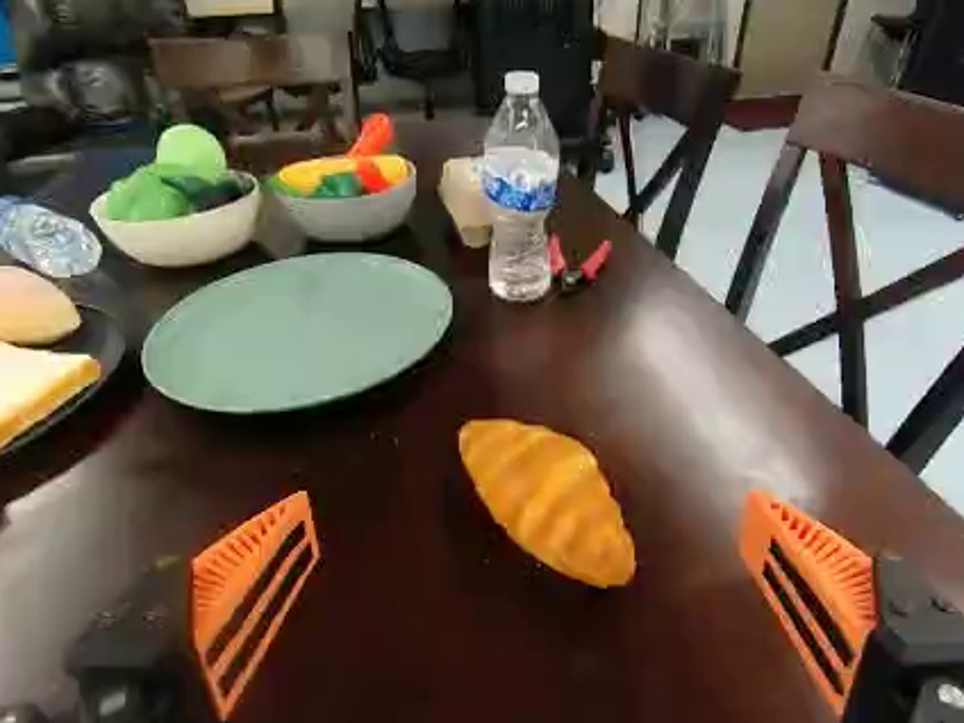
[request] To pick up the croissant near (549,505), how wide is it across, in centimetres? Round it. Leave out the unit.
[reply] 6
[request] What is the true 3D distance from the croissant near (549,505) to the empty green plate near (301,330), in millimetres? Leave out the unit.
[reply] 316
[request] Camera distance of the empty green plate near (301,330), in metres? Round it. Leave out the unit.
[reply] 0.49
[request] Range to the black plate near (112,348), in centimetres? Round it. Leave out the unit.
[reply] 46
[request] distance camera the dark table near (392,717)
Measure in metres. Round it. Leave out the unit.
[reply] 0.24
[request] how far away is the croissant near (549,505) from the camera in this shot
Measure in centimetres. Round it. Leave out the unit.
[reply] 29
